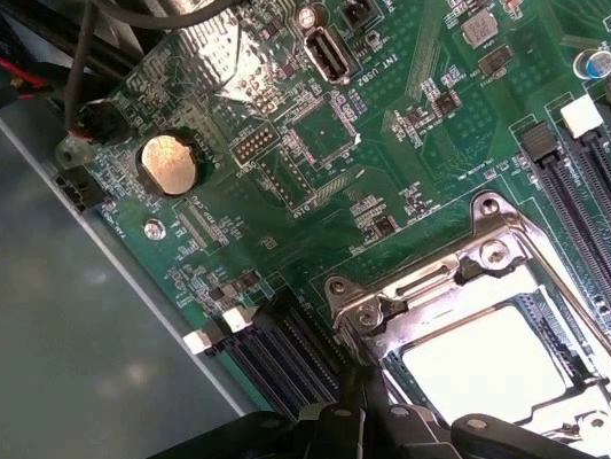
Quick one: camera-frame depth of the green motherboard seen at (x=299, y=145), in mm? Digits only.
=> 141
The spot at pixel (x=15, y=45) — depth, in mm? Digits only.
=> 171
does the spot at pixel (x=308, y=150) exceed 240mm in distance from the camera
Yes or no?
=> no
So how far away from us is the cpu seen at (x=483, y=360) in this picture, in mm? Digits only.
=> 142
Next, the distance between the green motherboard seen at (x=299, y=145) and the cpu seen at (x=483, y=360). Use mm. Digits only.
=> 91
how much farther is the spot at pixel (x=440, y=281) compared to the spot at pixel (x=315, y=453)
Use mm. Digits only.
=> 54
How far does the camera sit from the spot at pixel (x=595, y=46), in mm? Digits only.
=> 112
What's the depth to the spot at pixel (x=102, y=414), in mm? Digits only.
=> 136
